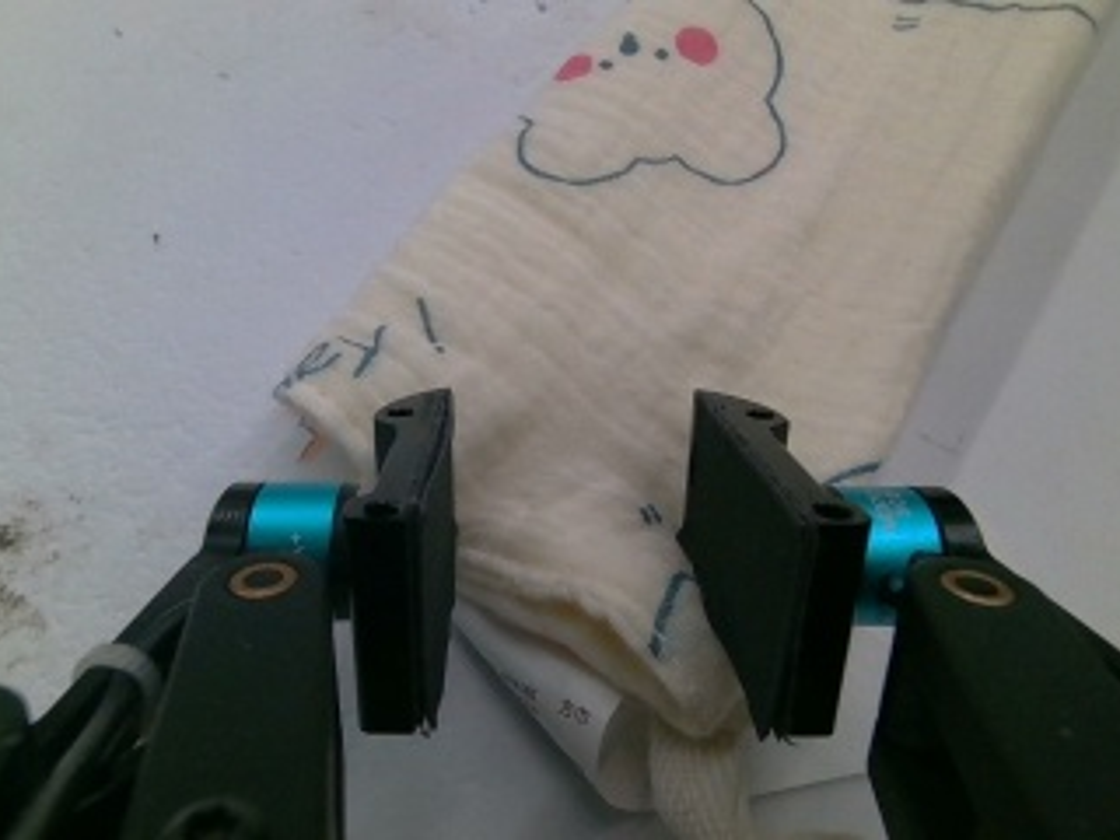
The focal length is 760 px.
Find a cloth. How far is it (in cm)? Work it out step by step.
Location: (719, 229)
Opposite edges: (428, 213), (899, 420)
Size in pixels = √((899 − 428)² + (420 − 213)²) = 514 px
Real size ≈ 8.0 cm
Distance = focal length × real size ÷ size in pixels = 760 × 8.0 ÷ 514 = 11.8 cm
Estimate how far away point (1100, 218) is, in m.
0.150
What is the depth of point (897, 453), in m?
0.113
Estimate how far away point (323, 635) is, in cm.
6.1
